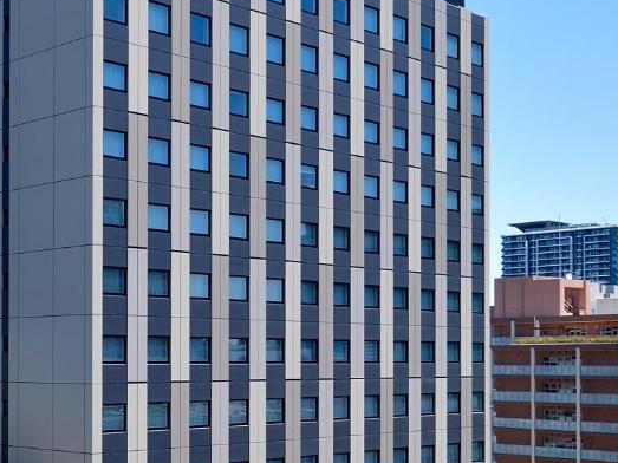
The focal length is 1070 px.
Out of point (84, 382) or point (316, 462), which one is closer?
point (84, 382)

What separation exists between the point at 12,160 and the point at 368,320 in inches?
1123

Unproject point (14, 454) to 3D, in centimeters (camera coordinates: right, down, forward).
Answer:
(-1821, 1377, 6650)

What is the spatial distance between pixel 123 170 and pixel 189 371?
13344mm

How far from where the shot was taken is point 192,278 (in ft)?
222

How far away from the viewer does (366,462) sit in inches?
3117

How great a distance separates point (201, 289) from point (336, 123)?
17.4 metres

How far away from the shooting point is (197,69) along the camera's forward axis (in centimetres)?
6802

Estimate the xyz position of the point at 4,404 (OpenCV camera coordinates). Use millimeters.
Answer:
(-19262, 10939, 67655)

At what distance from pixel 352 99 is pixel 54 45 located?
23.9 m

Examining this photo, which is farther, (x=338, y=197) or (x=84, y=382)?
(x=338, y=197)

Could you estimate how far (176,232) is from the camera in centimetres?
6658

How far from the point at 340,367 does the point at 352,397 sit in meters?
2.46

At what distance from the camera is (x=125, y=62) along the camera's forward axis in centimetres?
6355

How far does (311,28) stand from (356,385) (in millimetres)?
25750

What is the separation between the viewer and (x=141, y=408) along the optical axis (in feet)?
210

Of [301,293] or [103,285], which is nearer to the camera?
[103,285]

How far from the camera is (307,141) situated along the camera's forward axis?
75.5 metres

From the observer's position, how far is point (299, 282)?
245 feet

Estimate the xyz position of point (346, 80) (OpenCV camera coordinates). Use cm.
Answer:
(278, -1106, 7862)

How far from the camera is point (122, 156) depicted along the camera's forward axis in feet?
208
